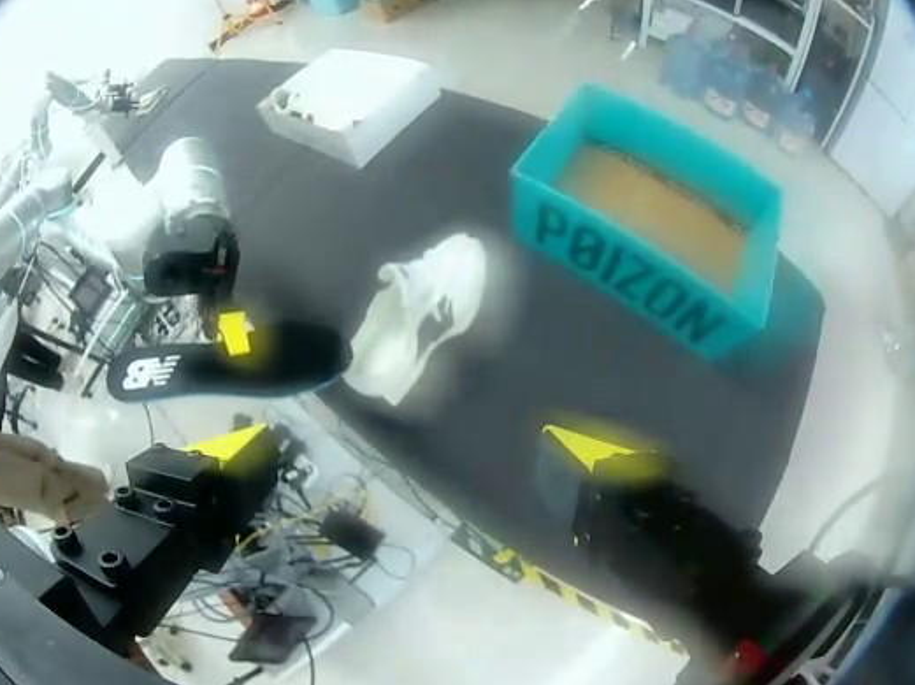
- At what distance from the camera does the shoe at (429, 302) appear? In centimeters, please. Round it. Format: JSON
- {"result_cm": 49}
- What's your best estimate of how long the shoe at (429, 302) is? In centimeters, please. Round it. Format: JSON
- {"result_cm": 26}
